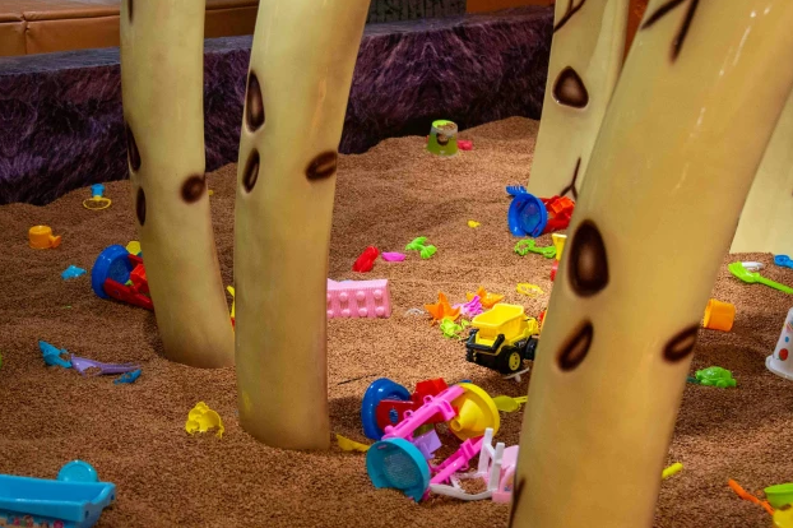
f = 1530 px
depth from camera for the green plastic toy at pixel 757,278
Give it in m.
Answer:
The depth is 3.526 meters.
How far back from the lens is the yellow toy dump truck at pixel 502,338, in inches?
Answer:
About 120.4 inches.
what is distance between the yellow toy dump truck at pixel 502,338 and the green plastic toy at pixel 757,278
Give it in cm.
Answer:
Just about 79.6 centimeters.
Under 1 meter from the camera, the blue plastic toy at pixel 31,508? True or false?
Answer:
False.
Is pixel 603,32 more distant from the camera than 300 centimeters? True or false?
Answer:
True.
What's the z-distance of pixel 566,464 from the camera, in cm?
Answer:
Around 219.0 centimeters.
